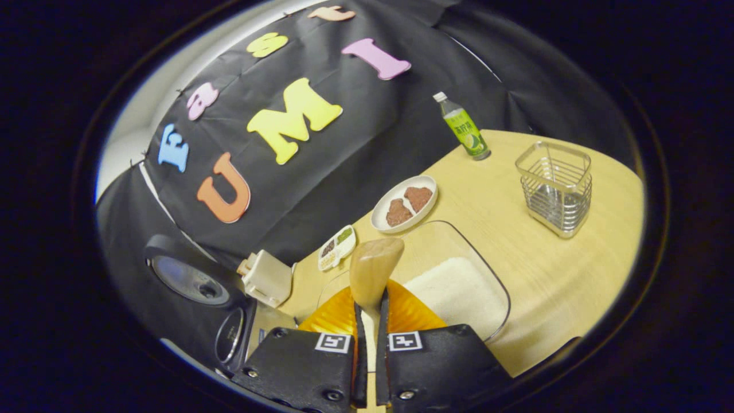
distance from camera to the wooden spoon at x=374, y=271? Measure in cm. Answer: 10.1cm
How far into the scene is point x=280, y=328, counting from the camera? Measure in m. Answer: 0.064m
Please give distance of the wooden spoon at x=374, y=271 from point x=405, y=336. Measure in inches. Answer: 1.8in
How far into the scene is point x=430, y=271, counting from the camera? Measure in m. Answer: 0.283m
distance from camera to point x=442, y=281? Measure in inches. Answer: 9.8in
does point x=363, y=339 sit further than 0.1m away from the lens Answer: nope
